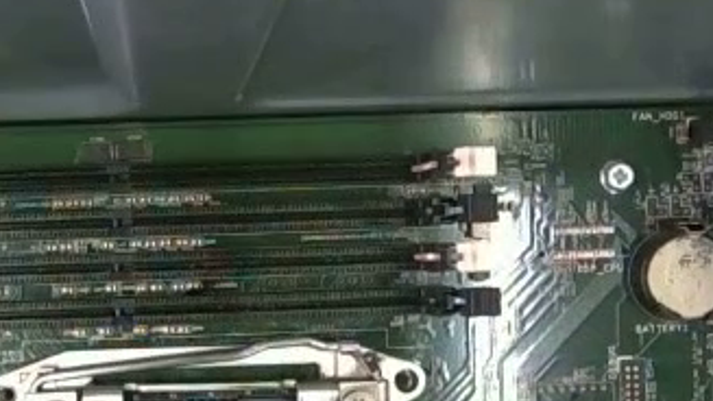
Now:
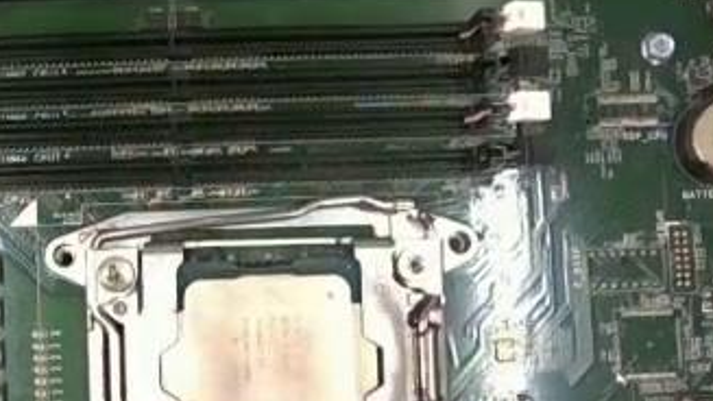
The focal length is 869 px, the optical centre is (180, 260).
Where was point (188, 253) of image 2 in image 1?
[129, 396]
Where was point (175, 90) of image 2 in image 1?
[117, 226]
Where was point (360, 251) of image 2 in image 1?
[304, 395]
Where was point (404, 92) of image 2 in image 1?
[353, 227]
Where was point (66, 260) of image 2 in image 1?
[6, 399]
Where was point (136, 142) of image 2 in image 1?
[77, 279]
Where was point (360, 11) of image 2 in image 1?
[309, 142]
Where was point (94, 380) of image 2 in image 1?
out of view
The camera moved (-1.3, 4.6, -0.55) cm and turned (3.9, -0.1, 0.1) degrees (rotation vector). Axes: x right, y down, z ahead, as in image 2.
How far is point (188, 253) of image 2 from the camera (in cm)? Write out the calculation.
Match in image 1: (129, 396)
Lens distortion: small
Corrected for the turn = (129, 396) rotated by (-3.9, 0.1, -0.1) degrees = (130, 457)
Shift in y = 457 - 253 = 204 px
Pixels from centre = 457 - 260 = 197 px
Depth = (focal length * move down - pixels from centre * move ahead) / shift = (869 * 4.6 - 197 * (-0.55)) / 204 = (3997.4 - (-108.35)) / 204 = 4105.75 / 204 = 20.1 cm
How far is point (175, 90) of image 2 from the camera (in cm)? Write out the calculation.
Match in image 1: (117, 226)
Lens distortion: small
Corrected for the turn = (117, 226) rotated by (-3.9, 0.1, -0.1) degrees = (119, 285)
Shift in y = 285 - 90 = 195 px
Pixels from centre = 285 - 260 = 25 px
Depth = (focal length * move down - pixels from centre * move ahead) / shift = (869 * 4.6 - 25 * (-0.55)) / 195 = (3997.4 - (-13.75)) / 195 = 4011.15 / 195 = 20.6 cm
